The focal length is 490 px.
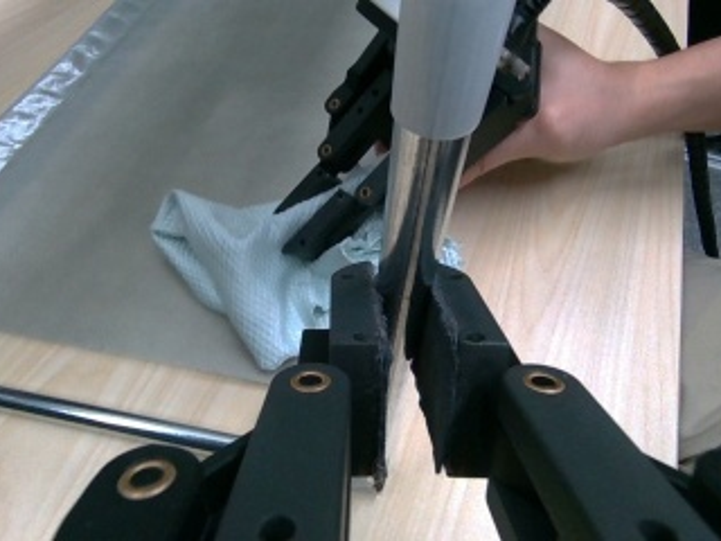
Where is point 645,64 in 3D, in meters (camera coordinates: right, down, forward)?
(0.140, -0.101, 0.240)

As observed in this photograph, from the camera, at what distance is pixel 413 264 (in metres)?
0.091

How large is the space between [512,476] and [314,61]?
351 millimetres

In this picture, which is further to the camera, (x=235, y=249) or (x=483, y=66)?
(x=235, y=249)

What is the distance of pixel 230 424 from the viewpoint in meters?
0.207

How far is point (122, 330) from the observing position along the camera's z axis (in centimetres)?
23.1

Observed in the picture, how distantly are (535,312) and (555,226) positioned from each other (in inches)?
2.41

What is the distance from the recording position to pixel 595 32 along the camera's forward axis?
406mm

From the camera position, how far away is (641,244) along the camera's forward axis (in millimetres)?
274

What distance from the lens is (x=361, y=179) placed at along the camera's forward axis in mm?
220

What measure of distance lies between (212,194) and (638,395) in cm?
24.2

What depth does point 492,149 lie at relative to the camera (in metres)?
0.220

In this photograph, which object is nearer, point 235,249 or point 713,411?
point 235,249

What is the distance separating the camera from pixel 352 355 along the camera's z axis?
7.9 cm

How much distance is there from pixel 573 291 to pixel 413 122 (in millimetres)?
210

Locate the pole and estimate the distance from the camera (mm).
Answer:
(415, 215), 84 mm

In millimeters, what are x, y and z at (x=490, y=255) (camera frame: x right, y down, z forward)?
(70, -8, 265)

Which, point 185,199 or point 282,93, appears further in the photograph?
point 282,93
